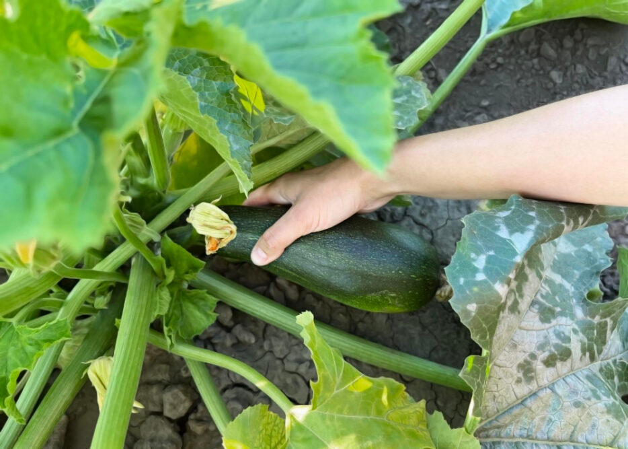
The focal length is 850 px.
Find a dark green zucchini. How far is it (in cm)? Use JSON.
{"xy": [347, 260], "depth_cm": 85.6}
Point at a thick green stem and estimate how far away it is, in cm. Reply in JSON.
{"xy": [329, 332], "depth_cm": 88.2}
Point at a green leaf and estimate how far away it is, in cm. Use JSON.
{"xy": [210, 106], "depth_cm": 69.6}
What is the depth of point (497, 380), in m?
0.782
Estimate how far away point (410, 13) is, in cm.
104.5
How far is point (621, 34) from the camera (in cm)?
104.0
